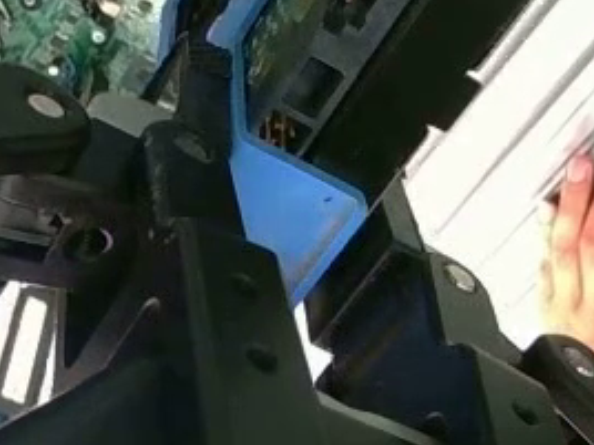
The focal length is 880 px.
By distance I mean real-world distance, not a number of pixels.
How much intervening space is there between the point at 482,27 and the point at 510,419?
5.4 cm

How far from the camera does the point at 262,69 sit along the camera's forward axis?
14.0 cm

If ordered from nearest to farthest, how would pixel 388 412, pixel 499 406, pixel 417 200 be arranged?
1. pixel 499 406
2. pixel 388 412
3. pixel 417 200

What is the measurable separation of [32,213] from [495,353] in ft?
0.209

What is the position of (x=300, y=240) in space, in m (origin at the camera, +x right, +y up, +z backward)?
(0.000, -0.003, -0.133)

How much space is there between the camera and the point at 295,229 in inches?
5.18

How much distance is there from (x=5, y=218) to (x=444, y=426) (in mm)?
57

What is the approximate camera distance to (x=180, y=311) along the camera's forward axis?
0.285ft

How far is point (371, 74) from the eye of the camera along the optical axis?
0.127 m

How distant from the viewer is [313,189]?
0.128m

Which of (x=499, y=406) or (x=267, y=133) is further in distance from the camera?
(x=267, y=133)

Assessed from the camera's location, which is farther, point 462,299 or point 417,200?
point 417,200

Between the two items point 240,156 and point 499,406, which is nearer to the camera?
point 499,406

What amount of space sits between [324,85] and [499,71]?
396 mm

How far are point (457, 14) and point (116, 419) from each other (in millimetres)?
73

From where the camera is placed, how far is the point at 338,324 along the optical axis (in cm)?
14.0

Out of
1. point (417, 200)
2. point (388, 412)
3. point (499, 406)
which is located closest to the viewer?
point (499, 406)

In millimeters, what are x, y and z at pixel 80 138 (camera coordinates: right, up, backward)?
(-27, 11, -109)

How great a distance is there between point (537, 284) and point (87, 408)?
526 mm

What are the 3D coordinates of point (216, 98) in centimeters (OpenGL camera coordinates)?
(-1.3, 1.9, -13.5)

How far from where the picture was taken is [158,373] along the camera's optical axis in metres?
0.087

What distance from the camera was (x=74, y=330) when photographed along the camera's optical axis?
11.2 centimetres

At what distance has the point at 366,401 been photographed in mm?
126
